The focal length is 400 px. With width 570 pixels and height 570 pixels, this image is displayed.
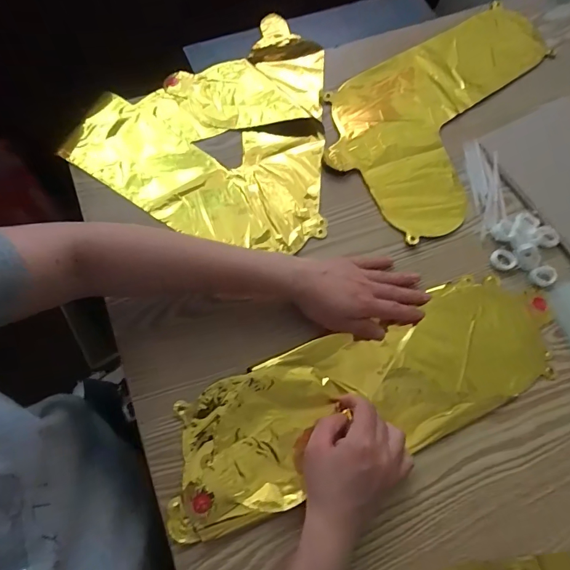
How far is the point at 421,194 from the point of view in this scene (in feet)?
1.62

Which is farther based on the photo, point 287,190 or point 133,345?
point 287,190

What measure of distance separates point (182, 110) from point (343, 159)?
223 mm

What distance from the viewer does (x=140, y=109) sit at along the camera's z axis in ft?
1.73

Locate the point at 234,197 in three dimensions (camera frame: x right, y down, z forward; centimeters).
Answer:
(-6.2, -10.6, 48.6)

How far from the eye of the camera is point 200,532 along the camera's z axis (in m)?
0.35

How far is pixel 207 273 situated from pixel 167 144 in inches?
8.95

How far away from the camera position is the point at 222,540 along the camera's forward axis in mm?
350

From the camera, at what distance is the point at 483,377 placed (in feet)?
1.36

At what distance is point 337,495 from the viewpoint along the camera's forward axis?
321 mm

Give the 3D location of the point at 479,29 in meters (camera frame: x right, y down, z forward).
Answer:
(0.291, -0.384, 0.601)

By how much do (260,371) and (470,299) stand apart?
0.25 meters

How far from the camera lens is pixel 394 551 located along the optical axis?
0.36 metres

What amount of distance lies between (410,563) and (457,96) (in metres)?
0.56

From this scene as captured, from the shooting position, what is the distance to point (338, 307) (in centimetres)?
39.2

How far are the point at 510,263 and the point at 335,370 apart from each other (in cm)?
24.1

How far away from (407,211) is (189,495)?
38.3 cm

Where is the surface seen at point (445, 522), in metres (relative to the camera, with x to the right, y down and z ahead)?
(0.146, 0.217, 0.366)

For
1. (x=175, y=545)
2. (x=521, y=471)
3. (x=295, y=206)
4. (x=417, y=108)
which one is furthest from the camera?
(x=417, y=108)

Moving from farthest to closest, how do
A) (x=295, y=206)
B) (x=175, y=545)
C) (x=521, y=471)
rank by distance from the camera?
(x=295, y=206)
(x=521, y=471)
(x=175, y=545)

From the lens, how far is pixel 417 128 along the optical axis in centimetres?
53.0

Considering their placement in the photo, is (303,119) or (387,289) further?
(303,119)
